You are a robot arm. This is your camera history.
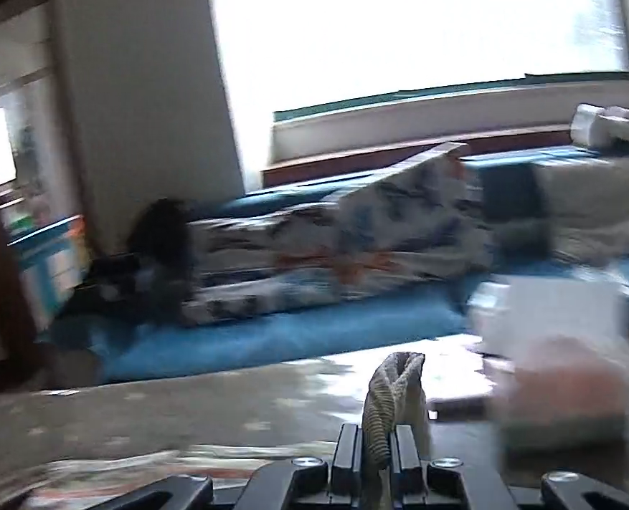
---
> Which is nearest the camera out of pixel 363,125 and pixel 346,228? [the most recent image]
pixel 346,228
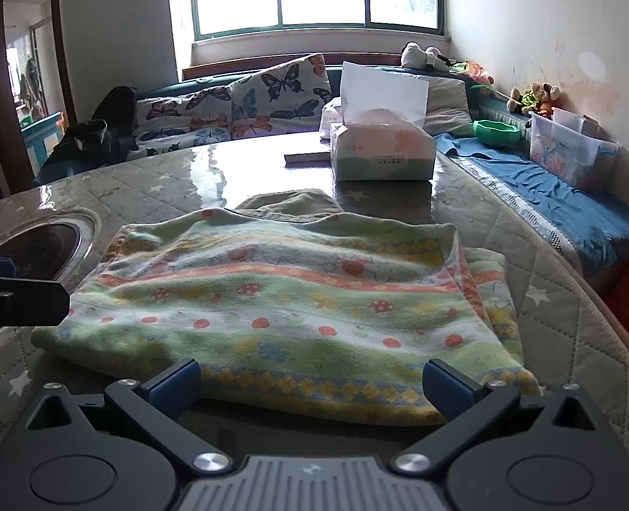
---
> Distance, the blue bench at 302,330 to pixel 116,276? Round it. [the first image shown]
~0.7 meters
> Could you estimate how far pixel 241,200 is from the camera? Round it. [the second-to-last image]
~2.2 meters
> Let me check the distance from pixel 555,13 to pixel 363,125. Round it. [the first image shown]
~1.3 meters
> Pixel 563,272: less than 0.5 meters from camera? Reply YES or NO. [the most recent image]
YES
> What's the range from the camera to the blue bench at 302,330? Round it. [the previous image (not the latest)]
~1.7 meters
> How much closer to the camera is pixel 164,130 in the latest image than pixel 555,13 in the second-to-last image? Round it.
0.8 meters
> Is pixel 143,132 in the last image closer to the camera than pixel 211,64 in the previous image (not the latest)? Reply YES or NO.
YES
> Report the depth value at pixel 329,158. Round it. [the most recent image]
~0.5 meters
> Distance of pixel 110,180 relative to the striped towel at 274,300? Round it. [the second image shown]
~0.5 meters
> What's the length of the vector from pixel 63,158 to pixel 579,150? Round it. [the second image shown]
~2.3 meters
